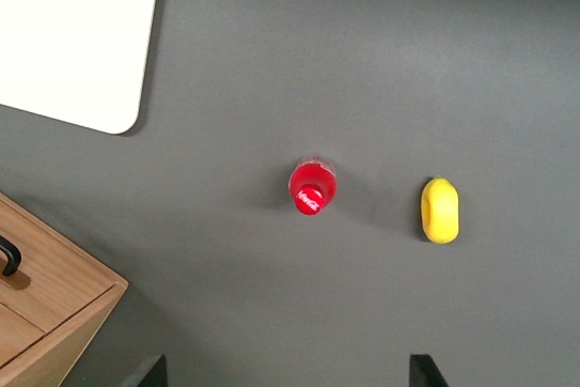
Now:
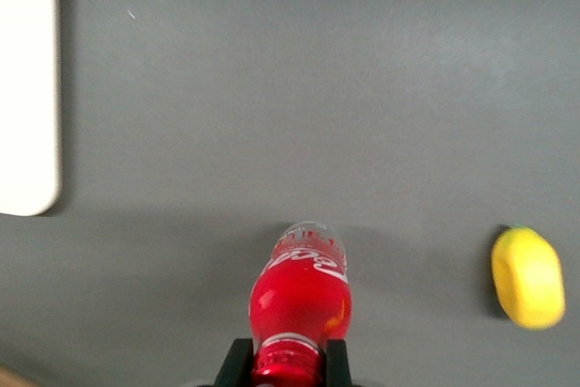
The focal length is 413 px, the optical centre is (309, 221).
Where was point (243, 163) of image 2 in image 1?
[265, 115]
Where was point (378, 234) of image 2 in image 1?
[349, 174]
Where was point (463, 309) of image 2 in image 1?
[399, 231]
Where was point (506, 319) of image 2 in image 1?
[427, 241]
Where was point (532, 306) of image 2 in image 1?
[440, 227]
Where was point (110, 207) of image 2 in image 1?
[171, 135]
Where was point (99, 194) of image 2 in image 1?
[164, 124]
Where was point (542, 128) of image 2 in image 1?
[461, 116]
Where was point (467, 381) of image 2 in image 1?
[397, 281]
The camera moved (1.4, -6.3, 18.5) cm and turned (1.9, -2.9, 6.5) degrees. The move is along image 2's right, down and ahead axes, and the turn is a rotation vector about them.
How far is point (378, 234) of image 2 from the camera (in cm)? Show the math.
In image 1: (349, 174)
Lens distortion: small
Corrected for the turn = (349, 174) rotated by (-1.9, 2.9, -6.5) degrees = (365, 182)
Parallax in y = 182 - 234 = -52 px
Pixels from centre = 182 - 221 = -39 px
Depth = (focal length × move down - pixels from centre × move ahead) / parallax = (413 × (-6.3) - (-39) × 18.5) / (-52) = (-2601.9 - (-721.5)) / (-52) = -1880.4 / (-52) = 36.2 cm
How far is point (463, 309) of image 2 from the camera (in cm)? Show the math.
In image 1: (399, 231)
Lens distortion: small
Corrected for the turn = (399, 231) rotated by (-1.9, 2.9, -6.5) degrees = (423, 233)
Parallax in y = 233 - 309 = -76 px
Pixels from centre = 233 - 221 = 12 px
Depth = (focal length × move down - pixels from centre × move ahead) / parallax = (413 × (-6.3) - 12 × 18.5) / (-76) = (-2601.9 - 222) / (-76) = -2823.9 / (-76) = 37.2 cm
